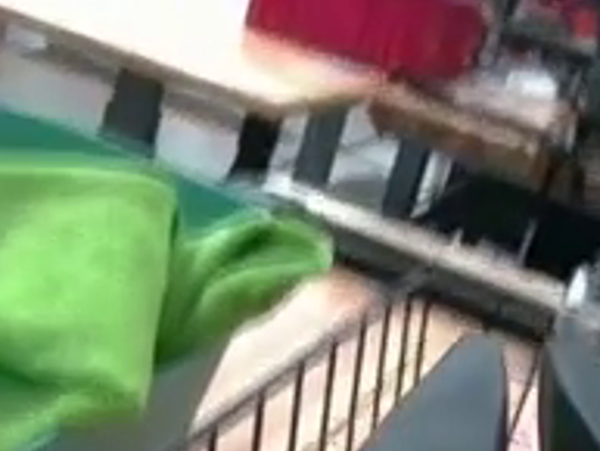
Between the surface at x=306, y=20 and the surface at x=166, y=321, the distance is 182 cm.
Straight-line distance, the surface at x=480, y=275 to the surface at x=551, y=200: 103 cm.
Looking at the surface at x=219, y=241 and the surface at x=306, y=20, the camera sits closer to the surface at x=219, y=241.
